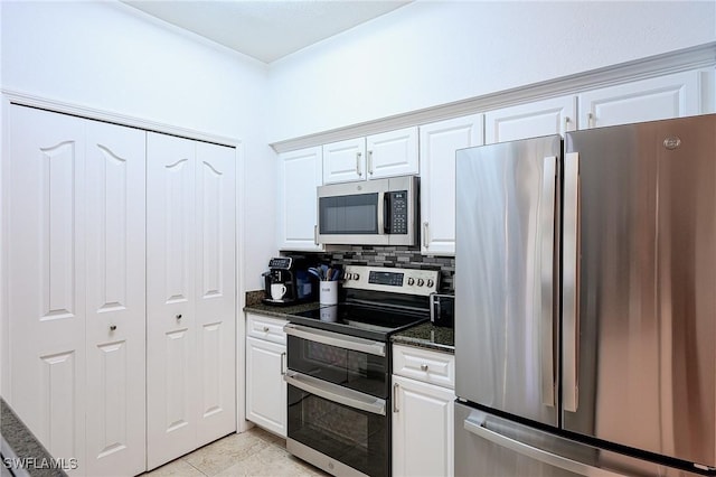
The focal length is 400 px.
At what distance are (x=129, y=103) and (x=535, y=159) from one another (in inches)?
85.8

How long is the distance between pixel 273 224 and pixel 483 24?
1957 mm

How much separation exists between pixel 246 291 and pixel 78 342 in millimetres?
1047

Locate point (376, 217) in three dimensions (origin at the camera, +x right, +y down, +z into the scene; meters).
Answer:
(0.11, -0.12, 2.37)

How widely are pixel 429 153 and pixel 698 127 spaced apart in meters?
1.23

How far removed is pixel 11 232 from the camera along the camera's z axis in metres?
1.86

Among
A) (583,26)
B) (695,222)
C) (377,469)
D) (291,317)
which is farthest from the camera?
(291,317)

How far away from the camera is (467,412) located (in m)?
1.64

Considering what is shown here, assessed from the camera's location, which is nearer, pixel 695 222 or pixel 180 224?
pixel 695 222

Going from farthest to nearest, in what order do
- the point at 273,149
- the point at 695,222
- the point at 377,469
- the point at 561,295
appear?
the point at 273,149 → the point at 377,469 → the point at 561,295 → the point at 695,222

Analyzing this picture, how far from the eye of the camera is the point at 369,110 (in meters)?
2.42

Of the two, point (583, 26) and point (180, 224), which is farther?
point (180, 224)

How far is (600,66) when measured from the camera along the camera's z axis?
1.66 metres

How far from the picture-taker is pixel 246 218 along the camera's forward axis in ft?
9.47

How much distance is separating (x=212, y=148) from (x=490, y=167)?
1.90 m

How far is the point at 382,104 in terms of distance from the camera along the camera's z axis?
7.76 feet

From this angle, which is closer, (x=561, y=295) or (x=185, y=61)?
(x=561, y=295)

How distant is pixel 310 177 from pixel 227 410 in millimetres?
1735

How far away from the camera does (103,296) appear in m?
2.17

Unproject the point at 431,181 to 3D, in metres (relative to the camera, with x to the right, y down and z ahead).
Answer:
(0.41, -0.31, 2.21)

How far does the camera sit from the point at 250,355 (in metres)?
2.82

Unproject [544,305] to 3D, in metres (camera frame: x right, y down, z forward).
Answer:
(0.66, 0.23, 1.40)

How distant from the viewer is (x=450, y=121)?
7.06 ft
